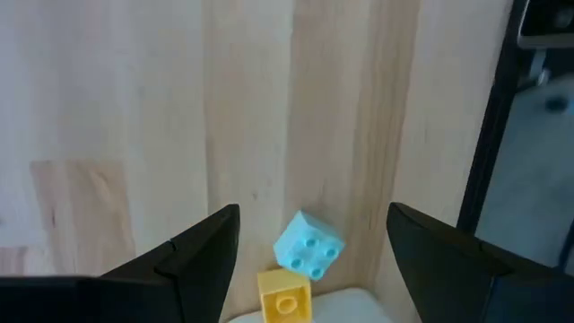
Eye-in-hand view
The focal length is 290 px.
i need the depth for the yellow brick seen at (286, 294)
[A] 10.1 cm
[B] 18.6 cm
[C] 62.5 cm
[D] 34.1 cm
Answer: B
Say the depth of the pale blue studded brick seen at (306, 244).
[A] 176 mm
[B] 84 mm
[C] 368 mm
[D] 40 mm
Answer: A
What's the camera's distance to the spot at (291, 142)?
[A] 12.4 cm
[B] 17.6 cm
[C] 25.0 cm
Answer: B
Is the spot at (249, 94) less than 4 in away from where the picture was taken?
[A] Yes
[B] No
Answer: B
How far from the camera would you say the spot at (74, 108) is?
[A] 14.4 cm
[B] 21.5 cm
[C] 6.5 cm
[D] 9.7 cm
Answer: A
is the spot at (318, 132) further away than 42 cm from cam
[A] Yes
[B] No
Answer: B
